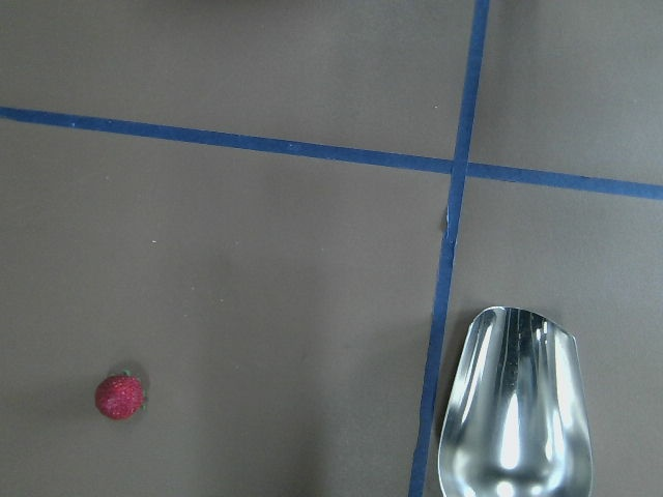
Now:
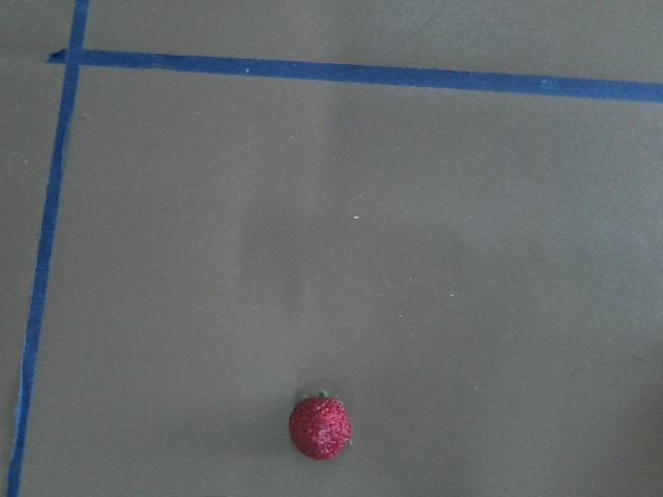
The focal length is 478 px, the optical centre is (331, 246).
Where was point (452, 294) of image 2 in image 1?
[222, 299]
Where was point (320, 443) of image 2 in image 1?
[109, 408]
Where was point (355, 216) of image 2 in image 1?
[153, 241]
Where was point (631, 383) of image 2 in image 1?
[342, 363]
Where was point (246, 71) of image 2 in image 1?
[72, 125]
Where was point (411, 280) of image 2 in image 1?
[193, 288]
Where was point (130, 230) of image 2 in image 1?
out of view
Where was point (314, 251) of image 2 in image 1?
[122, 265]
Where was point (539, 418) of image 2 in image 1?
[280, 388]
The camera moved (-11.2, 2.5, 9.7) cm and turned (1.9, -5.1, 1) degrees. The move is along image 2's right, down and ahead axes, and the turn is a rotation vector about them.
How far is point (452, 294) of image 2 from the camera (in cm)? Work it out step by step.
Same point in image 1: (222, 299)
Lens distortion: small
Corrected for the turn = (222, 299) rotated by (-1.9, 5.1, -1) degrees = (267, 316)
Parallax in x = 267 − 452 = -185 px
Pixels from centre = 267 − 331 = -64 px
Depth = (focal length × move right − pixels from centre × move ahead) ÷ parallax = (478 × (-11.2) − (-64) × 9.7) ÷ (-185) = (-5353.6 − (-620.8)) ÷ (-185) = -4732.8 ÷ (-185) = 25.6 cm
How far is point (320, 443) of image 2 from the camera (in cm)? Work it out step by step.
Same point in image 1: (109, 408)
Lens distortion: small
Corrected for the turn = (109, 408) rotated by (-1.9, 5.1, -1) degrees = (159, 423)
Parallax in x = 159 − 320 = -161 px
Pixels from centre = 159 − 331 = -172 px
Depth = (focal length × move right − pixels from centre × move ahead) ÷ parallax = (478 × (-11.2) − (-172) × 9.7) ÷ (-161) = (-5353.6 − (-1668.4)) ÷ (-161) = -3685.2 ÷ (-161) = 22.9 cm
